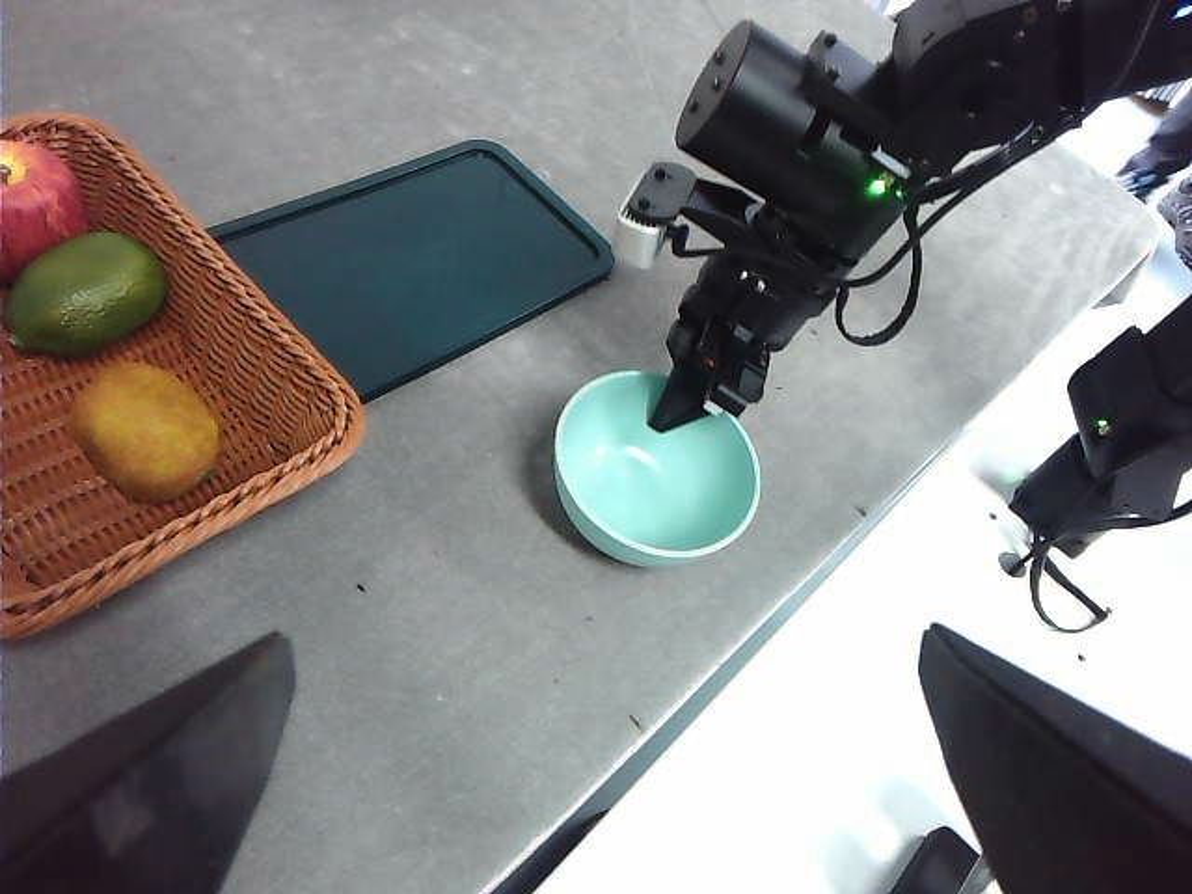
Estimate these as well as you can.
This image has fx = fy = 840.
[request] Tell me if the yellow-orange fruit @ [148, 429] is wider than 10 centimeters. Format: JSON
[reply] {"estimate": false}
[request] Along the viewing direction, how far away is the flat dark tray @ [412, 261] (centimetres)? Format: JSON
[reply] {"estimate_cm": 58.2}
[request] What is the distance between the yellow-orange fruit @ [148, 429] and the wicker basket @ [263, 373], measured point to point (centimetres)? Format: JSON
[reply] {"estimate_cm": 6.8}
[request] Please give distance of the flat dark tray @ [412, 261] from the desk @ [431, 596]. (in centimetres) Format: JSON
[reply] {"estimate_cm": 25.0}
